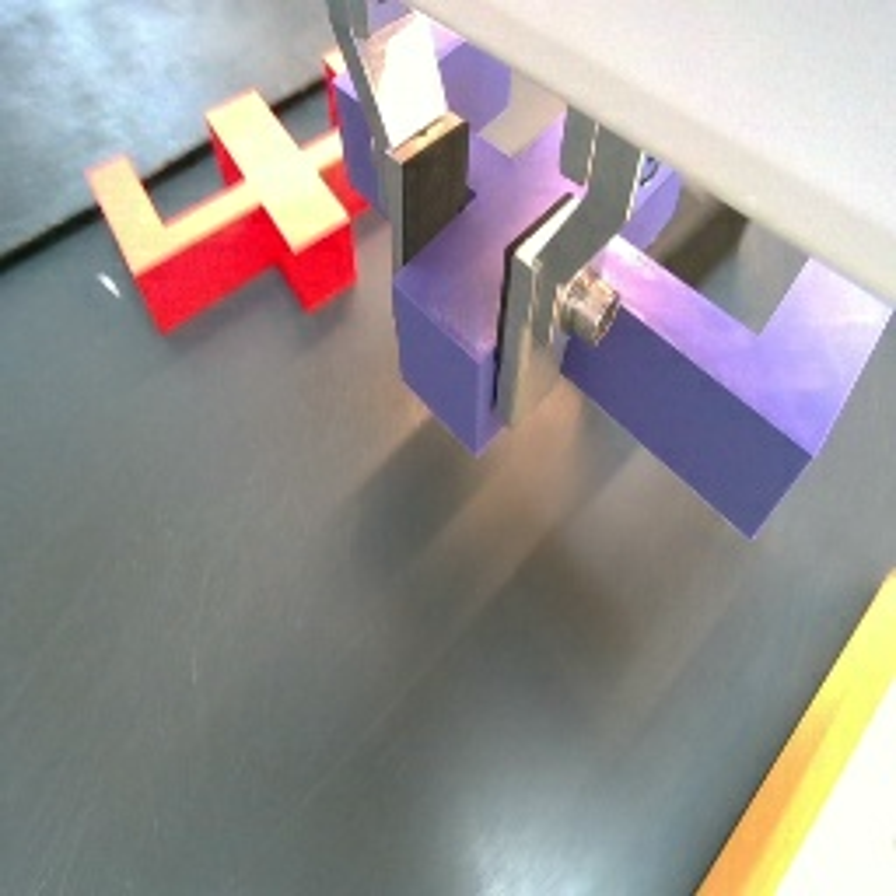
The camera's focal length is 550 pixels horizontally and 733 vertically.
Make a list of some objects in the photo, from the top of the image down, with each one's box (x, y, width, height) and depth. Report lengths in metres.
1. red plastic block: [88, 91, 276, 241], 0.262 m
2. yellow block: [696, 570, 200, 326], 0.151 m

